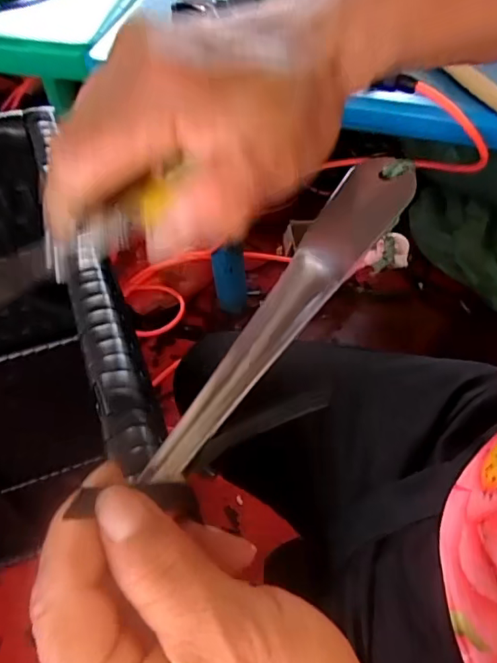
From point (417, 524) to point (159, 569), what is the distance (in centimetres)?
22.3

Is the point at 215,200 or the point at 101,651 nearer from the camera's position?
the point at 101,651

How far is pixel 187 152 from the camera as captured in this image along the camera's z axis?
17.0 centimetres

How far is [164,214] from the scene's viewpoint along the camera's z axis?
0.558 feet

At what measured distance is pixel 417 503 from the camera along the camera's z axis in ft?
1.031

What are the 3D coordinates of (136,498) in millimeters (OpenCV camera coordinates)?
(-31, 48, 149)

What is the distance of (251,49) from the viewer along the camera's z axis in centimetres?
17.6

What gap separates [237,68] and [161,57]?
23mm

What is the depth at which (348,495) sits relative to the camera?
1.183 ft

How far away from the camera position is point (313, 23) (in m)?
0.191

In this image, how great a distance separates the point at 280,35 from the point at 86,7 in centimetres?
78.5

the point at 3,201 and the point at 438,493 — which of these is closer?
the point at 438,493

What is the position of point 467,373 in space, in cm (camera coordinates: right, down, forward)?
(18.2, 3.6, 42.2)

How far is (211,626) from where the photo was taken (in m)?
0.123

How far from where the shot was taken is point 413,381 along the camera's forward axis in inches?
16.58

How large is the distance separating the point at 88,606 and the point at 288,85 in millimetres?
164

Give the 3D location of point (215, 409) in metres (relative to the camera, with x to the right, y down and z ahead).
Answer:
(-0.012, 0.029, 0.195)

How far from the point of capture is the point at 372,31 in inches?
7.84

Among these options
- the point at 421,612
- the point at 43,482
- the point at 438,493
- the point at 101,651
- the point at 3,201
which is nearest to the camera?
the point at 101,651

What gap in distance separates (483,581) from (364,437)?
6.59 inches

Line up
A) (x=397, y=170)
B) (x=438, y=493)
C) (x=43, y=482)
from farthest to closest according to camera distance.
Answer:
(x=43, y=482) > (x=438, y=493) > (x=397, y=170)

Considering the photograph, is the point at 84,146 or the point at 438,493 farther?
the point at 438,493
